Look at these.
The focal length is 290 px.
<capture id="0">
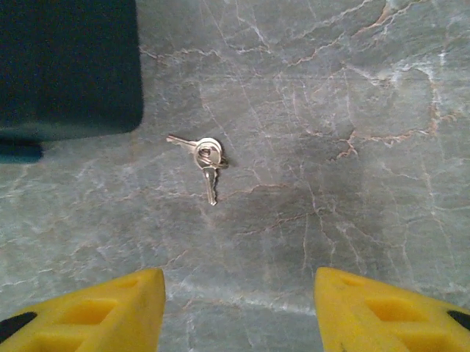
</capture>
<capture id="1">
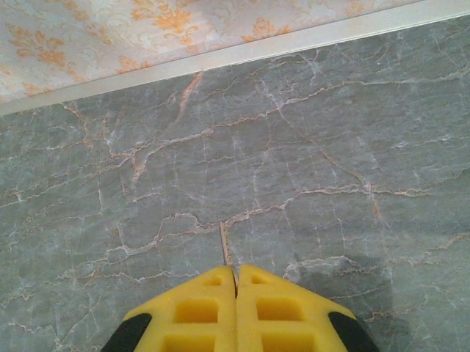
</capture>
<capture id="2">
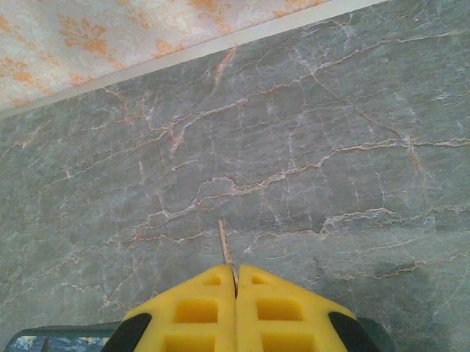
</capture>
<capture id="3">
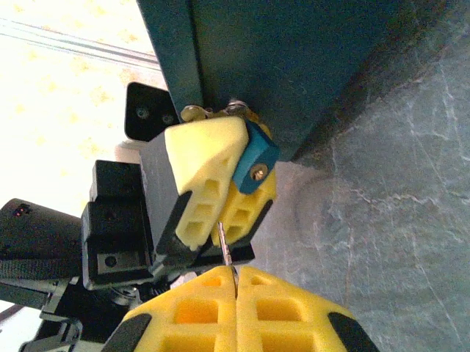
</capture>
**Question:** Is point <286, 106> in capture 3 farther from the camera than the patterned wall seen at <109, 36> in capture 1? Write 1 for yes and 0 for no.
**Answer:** 0

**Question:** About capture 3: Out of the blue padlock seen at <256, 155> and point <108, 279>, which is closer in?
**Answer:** blue padlock seen at <256, 155>

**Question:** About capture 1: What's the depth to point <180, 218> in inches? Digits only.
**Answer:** 7.9

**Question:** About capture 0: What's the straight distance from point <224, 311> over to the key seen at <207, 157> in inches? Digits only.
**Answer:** 3.1

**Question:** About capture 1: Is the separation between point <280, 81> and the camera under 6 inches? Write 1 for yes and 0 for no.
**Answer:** 0

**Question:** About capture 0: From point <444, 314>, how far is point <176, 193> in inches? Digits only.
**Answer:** 4.6

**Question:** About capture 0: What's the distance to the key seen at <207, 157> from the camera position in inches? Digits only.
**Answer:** 5.5

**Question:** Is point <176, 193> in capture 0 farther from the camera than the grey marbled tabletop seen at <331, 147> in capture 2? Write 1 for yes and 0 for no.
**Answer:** 0

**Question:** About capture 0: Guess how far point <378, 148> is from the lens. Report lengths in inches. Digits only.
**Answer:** 4.7

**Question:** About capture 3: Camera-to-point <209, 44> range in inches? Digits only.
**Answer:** 4.1

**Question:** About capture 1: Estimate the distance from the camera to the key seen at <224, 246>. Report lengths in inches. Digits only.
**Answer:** 7.2

